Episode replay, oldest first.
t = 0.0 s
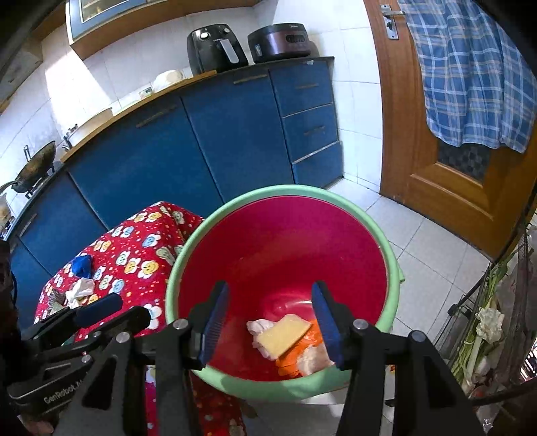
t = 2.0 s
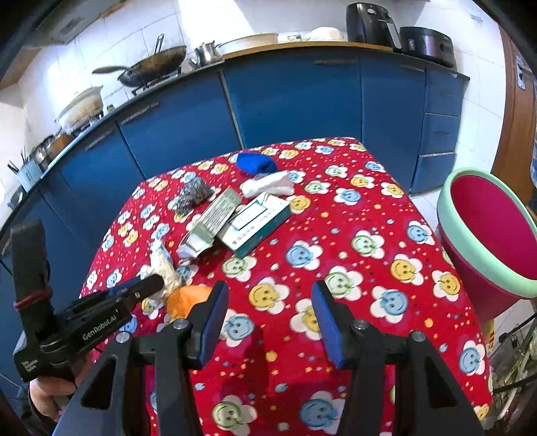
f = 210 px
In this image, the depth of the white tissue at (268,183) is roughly 0.285 meters.
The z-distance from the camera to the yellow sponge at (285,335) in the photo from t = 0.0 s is 0.318 meters.
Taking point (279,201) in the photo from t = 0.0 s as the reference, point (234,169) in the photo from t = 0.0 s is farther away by 0.529 meters.
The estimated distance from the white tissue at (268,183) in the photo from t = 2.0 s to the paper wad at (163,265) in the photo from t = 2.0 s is 0.177 meters.
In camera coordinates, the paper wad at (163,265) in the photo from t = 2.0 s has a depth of 0.198 meters.
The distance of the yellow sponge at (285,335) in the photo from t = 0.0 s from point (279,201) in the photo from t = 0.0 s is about 0.220 meters.
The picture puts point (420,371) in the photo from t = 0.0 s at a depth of 0.046 meters.
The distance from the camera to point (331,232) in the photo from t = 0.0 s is 0.267 meters.
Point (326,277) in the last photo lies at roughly 0.196 meters from the camera.
